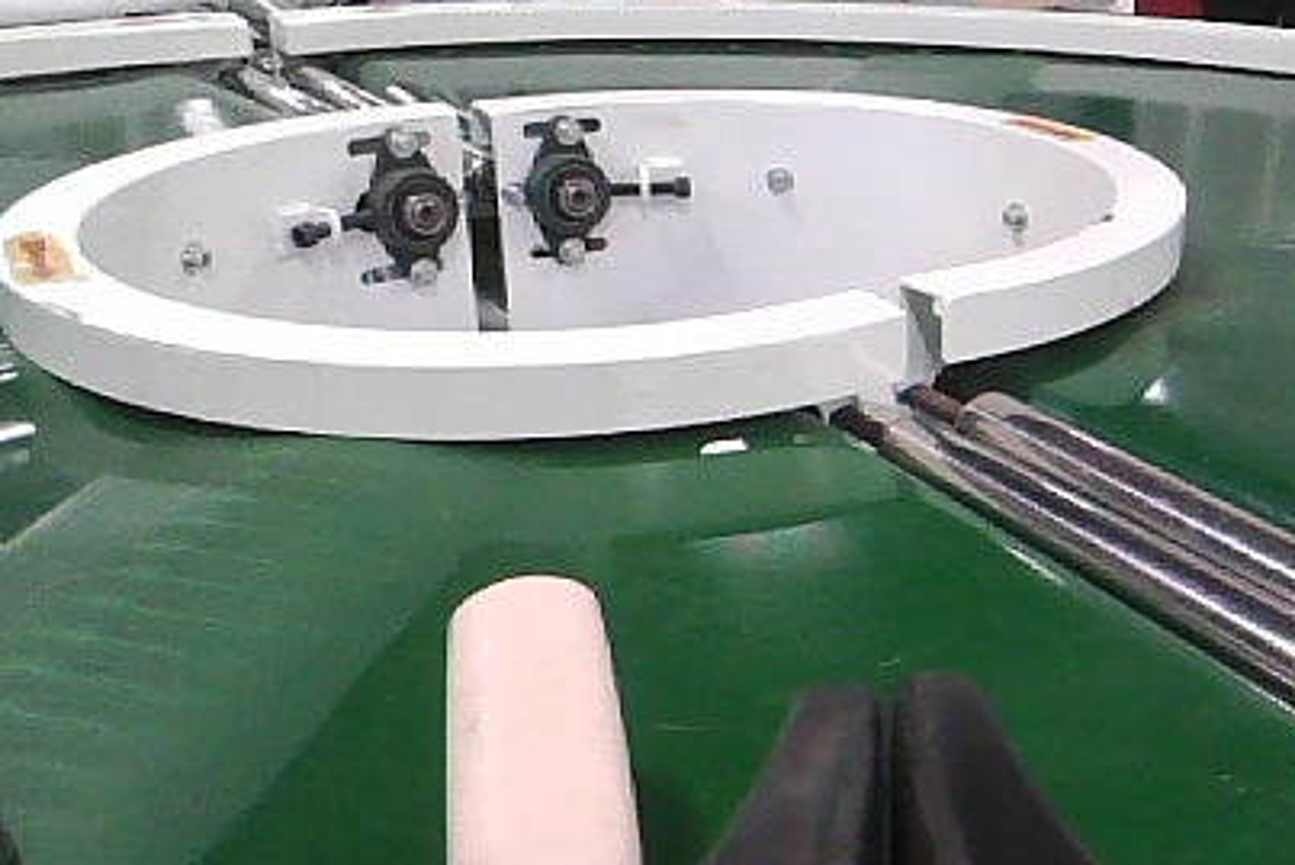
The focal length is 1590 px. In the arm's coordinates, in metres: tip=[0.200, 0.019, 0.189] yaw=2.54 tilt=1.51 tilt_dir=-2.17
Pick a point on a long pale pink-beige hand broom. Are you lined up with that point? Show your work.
Long pale pink-beige hand broom: pixel (544, 808)
Spot straight below the gripper: (882, 794)
Gap right in the image ~ -0.059 m
Gap up in the image ~ 0.160 m
Image right, in the arm's axes = (cos(yaw), sin(yaw)) = (cos(2.54), sin(2.54)) = (-0.824, 0.566)
Image up, in the arm's axes = (-sin(yaw), cos(yaw)) = (-0.566, -0.824)
Move = gap right * image right + gap up * image up = -0.059 * (-0.824, 0.566) + 0.160 * (-0.566, -0.824) = (-0.042, -0.165) m
Goal = tip + move = (0.200, 0.019) + (-0.042, -0.165) = (0.158, -0.146) m
Length of the move = sqrt((-0.042)**2 + (-0.165)**2) = 0.170 m
Lined up (within 0.02 m)? 0.170 >= 0.02, so no
